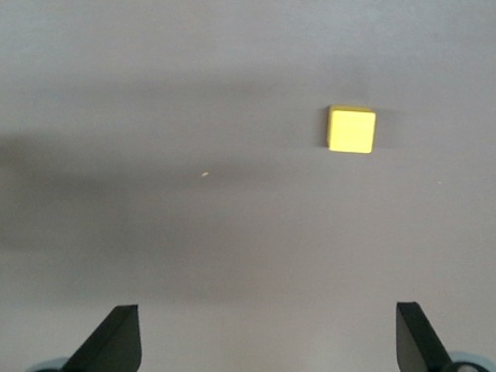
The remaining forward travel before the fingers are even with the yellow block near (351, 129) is 36.2 centimeters.
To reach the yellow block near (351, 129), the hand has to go right.
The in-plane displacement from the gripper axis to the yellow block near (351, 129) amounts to 7.8 centimeters right and 4.6 centimeters up.
